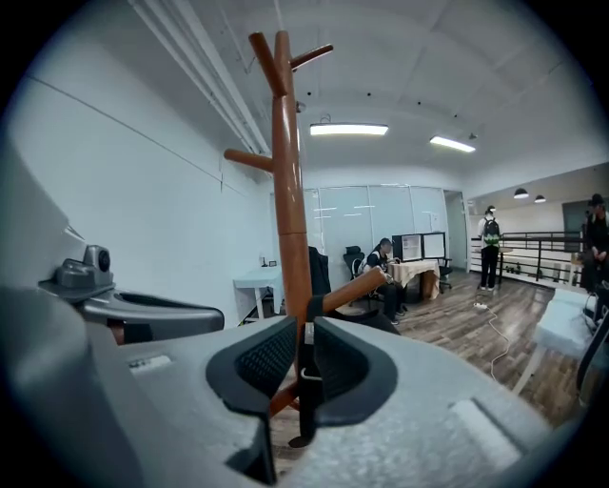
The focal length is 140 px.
**Question:** nearer the camera? pixel (236,324) or pixel (405,186)
**Answer:** pixel (236,324)

**Question:** nearer the camera? pixel (381,306) or pixel (277,130)
**Answer:** pixel (277,130)

**Question:** nearer the camera? pixel (269,358) or pixel (360,235)
**Answer:** pixel (269,358)

